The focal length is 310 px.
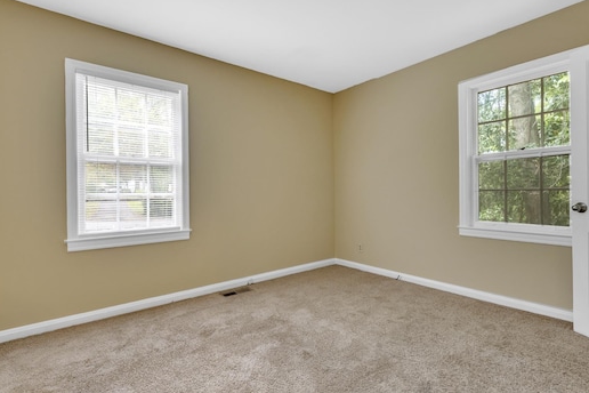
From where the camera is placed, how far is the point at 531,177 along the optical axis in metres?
2.91

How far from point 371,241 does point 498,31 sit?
104 inches

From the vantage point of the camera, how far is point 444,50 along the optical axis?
331 cm

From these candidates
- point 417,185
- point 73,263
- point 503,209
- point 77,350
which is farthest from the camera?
point 417,185

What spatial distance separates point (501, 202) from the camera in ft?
10.2

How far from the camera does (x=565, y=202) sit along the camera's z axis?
2.71m

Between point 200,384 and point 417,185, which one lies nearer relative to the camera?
point 200,384

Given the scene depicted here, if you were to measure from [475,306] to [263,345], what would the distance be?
6.69 feet

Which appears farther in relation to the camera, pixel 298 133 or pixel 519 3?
pixel 298 133

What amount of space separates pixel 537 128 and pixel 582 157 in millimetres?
613

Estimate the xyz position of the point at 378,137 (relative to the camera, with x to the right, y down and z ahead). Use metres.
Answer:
(1.08, -0.76, 4.05)

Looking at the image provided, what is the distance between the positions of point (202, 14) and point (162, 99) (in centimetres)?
94

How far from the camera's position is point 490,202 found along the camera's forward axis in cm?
318

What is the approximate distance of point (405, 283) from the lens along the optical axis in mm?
3678

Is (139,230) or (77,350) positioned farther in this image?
(139,230)

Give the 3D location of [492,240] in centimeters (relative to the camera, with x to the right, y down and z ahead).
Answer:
(193, 43, 309)

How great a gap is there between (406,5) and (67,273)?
3522 mm

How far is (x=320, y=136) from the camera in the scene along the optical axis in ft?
14.8

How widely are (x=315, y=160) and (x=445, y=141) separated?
5.57 ft

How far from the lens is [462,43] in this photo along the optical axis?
10.4 ft

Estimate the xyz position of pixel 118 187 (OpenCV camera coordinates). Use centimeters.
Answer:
(-161, -8, 281)

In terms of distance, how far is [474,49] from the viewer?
3147 millimetres

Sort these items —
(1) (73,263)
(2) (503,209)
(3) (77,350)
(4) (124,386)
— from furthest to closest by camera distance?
(2) (503,209)
(1) (73,263)
(3) (77,350)
(4) (124,386)
